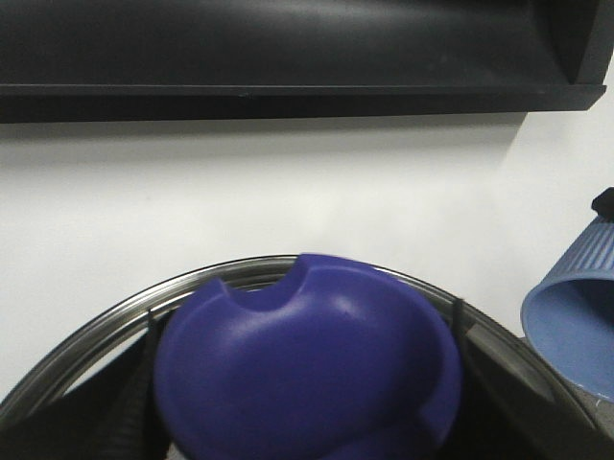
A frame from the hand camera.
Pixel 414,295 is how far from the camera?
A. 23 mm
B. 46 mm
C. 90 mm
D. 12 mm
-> C. 90 mm
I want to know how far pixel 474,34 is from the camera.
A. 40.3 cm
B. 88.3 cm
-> A. 40.3 cm
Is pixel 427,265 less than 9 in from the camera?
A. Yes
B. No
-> B. No
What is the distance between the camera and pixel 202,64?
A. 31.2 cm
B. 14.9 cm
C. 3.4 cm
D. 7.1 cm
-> A. 31.2 cm
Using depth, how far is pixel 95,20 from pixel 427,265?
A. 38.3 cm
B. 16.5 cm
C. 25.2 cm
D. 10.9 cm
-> A. 38.3 cm
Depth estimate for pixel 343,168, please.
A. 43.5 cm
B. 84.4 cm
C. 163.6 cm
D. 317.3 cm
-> A. 43.5 cm
